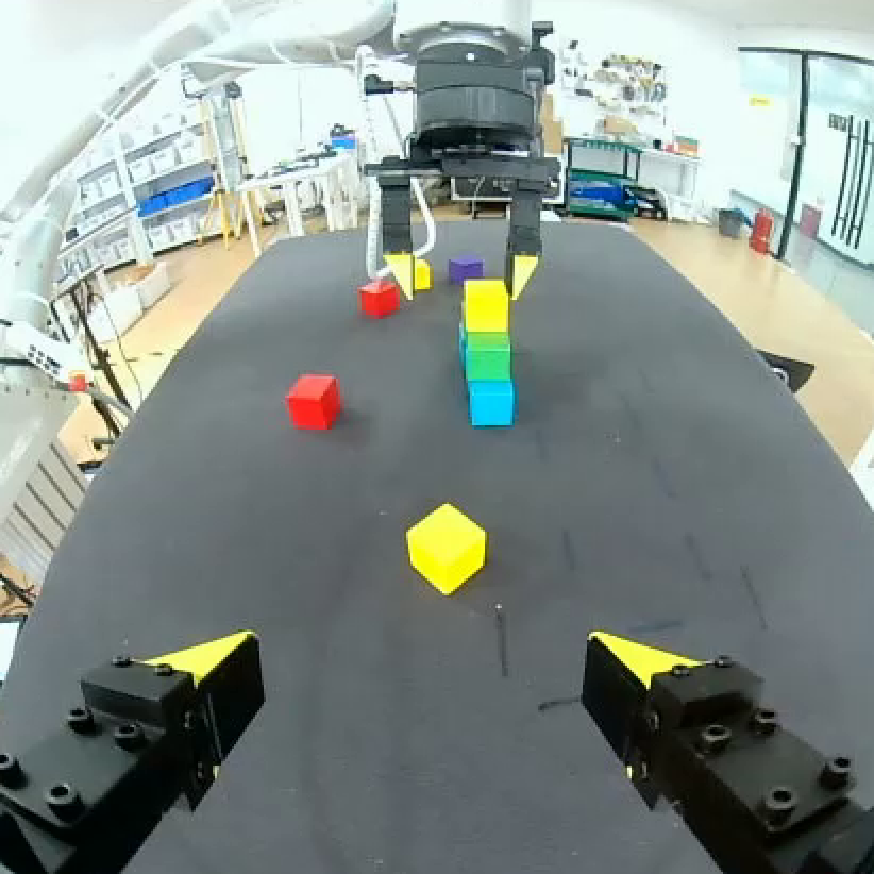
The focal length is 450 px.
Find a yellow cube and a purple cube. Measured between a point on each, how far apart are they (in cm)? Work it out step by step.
Yellow cube: pixel (447, 545), depth ≈ 22.4 cm
Purple cube: pixel (464, 269), depth ≈ 49.5 cm
Difference across the image ≈ 28.9 cm
Depth difference = 49.5 - 22.4 = 27.1 cm
Straight-line distance = √(difference across the image² + depth difference²) = √(28.9² + 27.1²) = 39.6 cm
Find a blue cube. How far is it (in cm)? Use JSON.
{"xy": [490, 396], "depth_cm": 31.5}
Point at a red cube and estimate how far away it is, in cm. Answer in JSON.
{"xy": [313, 400], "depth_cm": 32.0}
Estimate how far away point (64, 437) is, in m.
1.623
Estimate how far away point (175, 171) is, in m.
3.032
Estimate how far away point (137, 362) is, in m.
2.053
